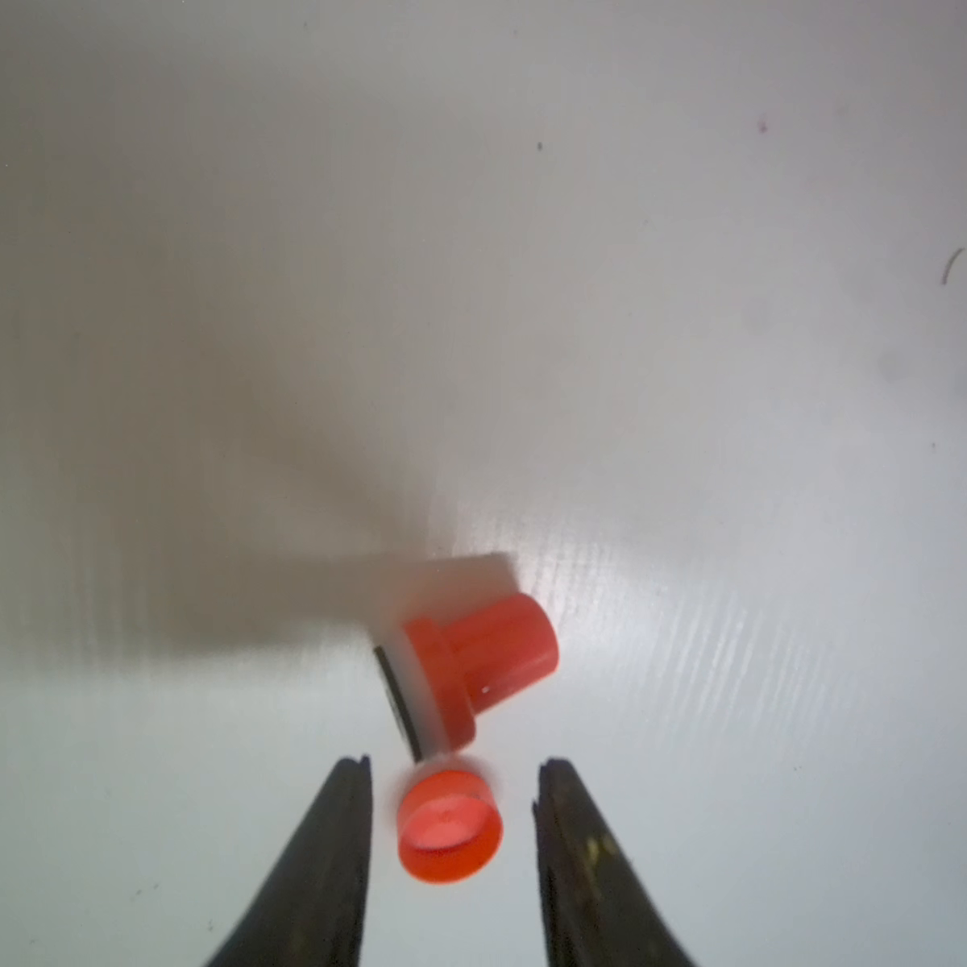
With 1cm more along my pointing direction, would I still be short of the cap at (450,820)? yes
